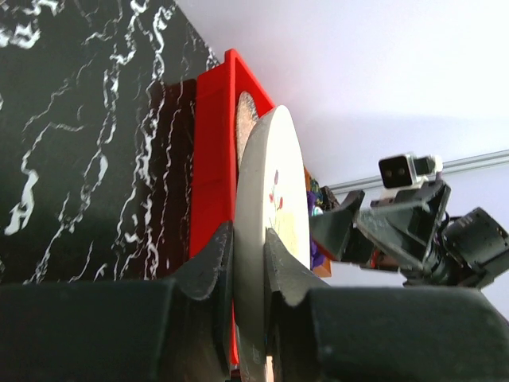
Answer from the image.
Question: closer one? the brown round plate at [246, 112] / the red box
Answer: the red box

